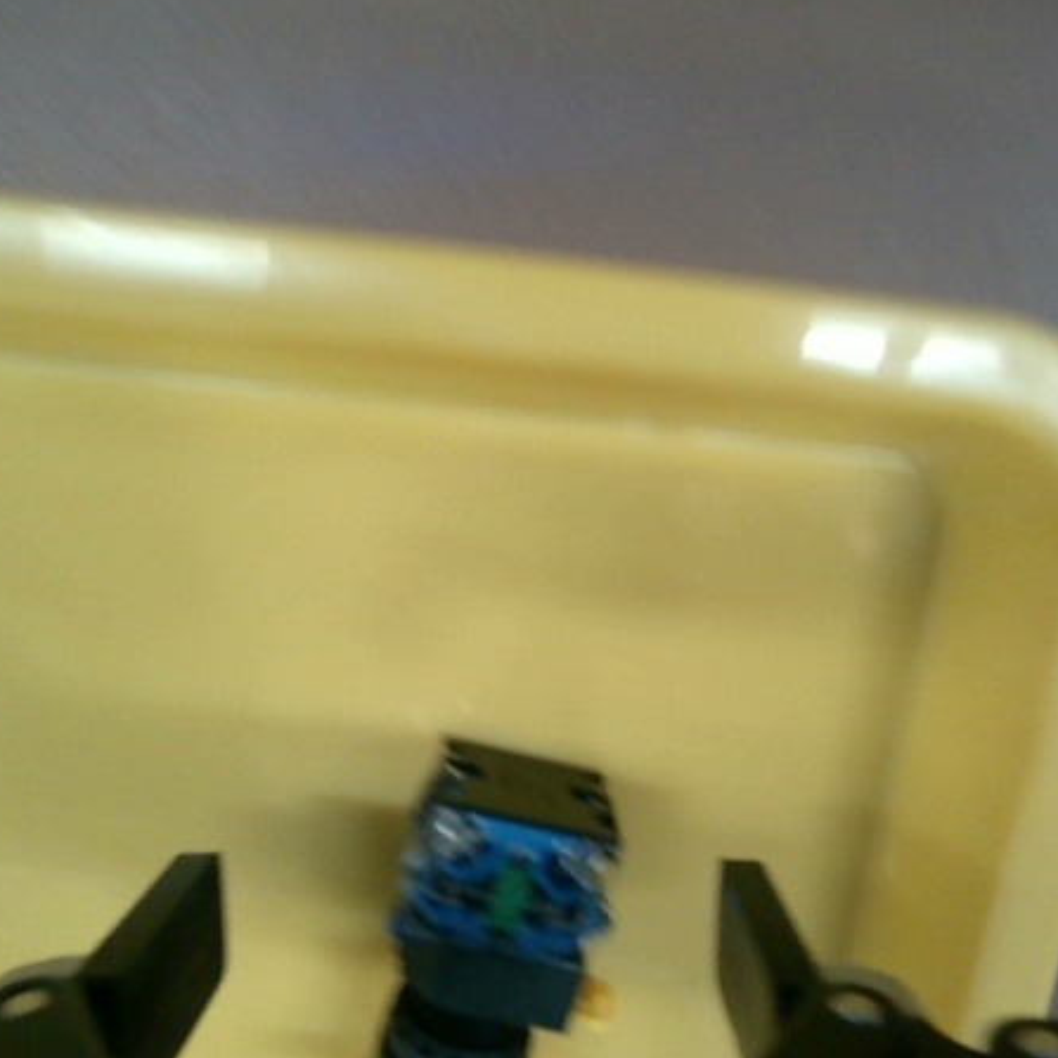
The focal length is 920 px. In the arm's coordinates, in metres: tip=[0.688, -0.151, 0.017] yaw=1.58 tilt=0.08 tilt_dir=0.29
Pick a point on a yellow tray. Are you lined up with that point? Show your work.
Yellow tray: pixel (171, 519)
Where the gripper would land: (478, 886)
Offset right in the picture ≈ -0.055 m
Offset up in the picture ≈ 0.065 m
Picture right, in the arm's axes = (cos(yaw), sin(yaw)) = (cos(1.58), sin(1.58)) = (-0.009, 1.000)
Picture up, in the arm's axes = (-sin(yaw), cos(yaw)) = (-1.000, -0.009)
Move = offset right × picture right + offset up × picture up = -0.055 × (-0.009, 1.000) + 0.065 × (-1.000, -0.009) = (-0.065, -0.056) m
New position = tip + move = (0.688, -0.151) + (-0.065, -0.056) = (0.623, -0.207) m
Distance to move = √((-0.065)² + (-0.056)²) = 0.086 m
Lined up (within 0.02 m)? 0.086 ≥ 0.02, so no
